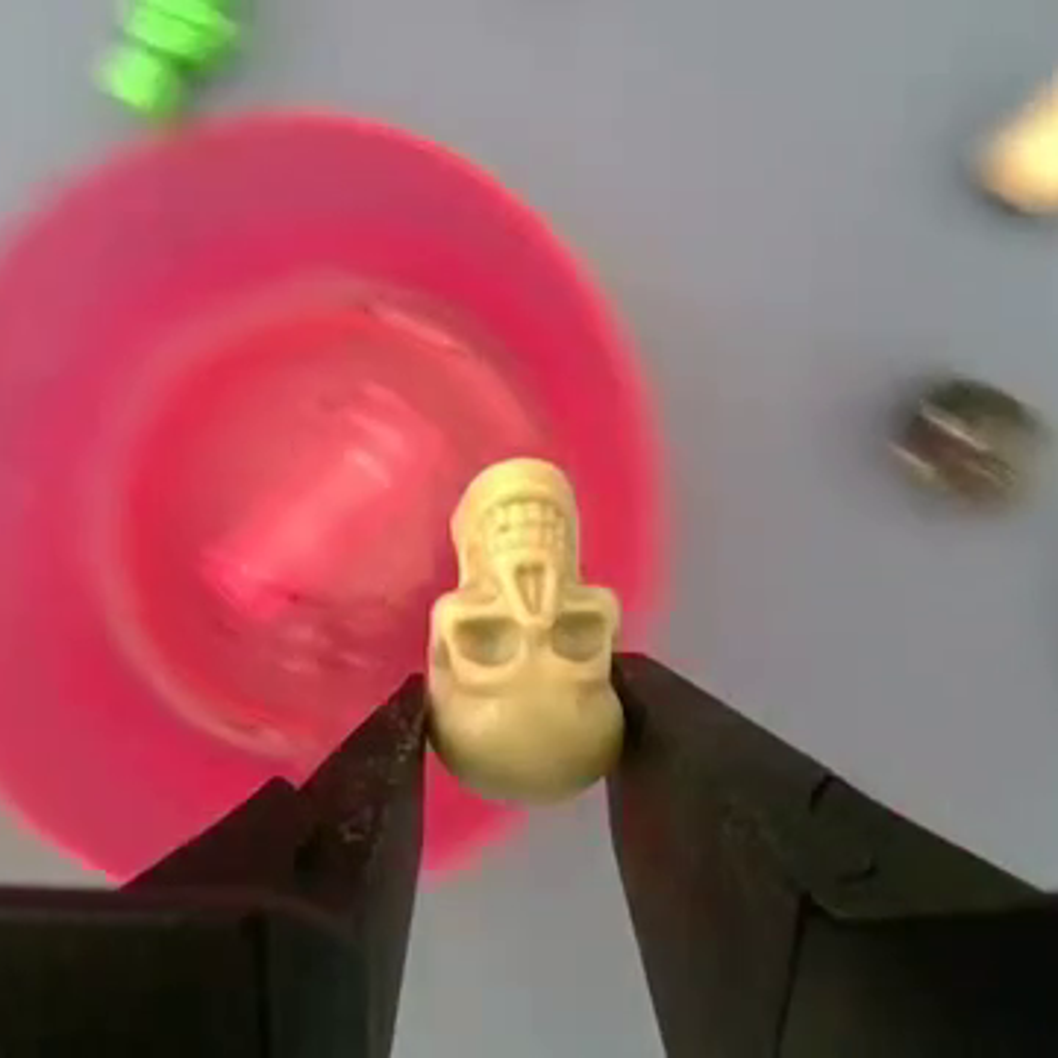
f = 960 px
Prompt: Suppose a robot must pull the pink cup, not push it, so it ends up further off-centre in the image. Which side of the pink cup should the gripper hold, left or right?
Response: left

Prompt: If a point cloud filter discards everything beyond a cutoff distance, which of the pink cup or the cream skull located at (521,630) could survive while the other is cut?
Response: the cream skull

Prompt: If you covered the right half of this photo with your hand, would most of the pink cup still be visible?
Response: yes

Prompt: Moving straight at a fixed speed, which of the cream skull or the pink cup would take the camera more seconds to touch?
Response: the pink cup

Prompt: Ranking the objects by how close they appear to the image's bottom edge, closest first, does the cream skull rank above the pink cup?
Response: yes

